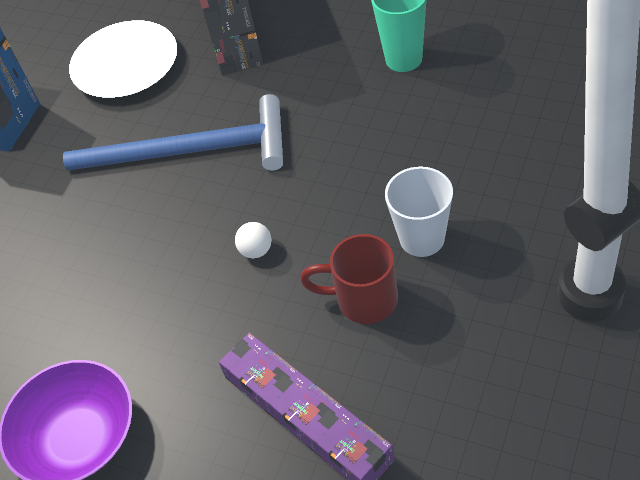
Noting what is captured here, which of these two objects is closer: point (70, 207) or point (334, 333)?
point (334, 333)

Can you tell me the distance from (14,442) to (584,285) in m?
0.620

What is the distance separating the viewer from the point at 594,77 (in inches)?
30.28

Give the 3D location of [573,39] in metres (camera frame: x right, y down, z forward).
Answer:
(0.341, -0.270, 1.264)

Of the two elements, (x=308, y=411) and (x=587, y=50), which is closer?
(x=587, y=50)

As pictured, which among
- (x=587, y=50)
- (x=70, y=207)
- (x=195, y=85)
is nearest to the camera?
(x=587, y=50)

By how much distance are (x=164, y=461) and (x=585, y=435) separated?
0.430 m

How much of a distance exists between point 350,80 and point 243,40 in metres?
0.155

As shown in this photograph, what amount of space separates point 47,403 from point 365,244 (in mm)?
388

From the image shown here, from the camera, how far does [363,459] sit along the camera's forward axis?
2.992ft

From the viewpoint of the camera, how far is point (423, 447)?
95.1cm

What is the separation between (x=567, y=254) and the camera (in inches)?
41.90

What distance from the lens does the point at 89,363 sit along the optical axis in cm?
101.7

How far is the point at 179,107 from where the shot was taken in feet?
4.221

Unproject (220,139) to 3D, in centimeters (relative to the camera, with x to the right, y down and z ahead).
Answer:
(-12.8, -12.9, 121.1)

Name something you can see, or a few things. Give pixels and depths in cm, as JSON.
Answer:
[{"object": "mug", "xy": [359, 268], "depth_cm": 107.1}, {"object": "cup", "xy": [401, 32], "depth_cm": 120.4}]

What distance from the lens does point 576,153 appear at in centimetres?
114.8

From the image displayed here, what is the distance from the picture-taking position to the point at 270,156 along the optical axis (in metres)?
1.176
